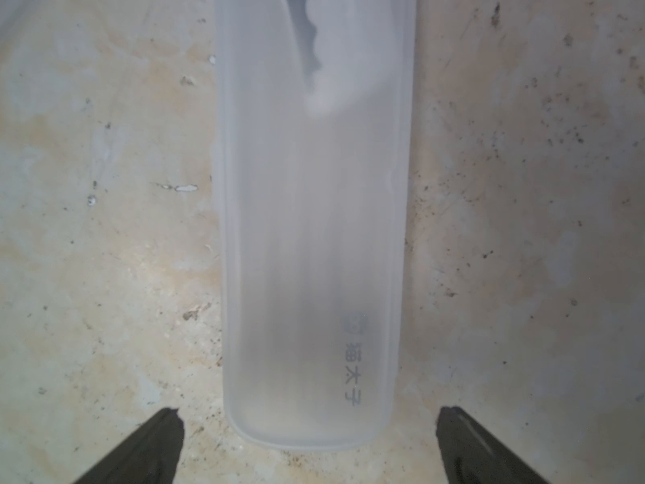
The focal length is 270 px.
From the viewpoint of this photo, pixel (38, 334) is 5 in away.
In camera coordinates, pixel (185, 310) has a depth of 5 in.
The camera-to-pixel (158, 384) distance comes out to 5 in.
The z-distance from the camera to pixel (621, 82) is 5 in.
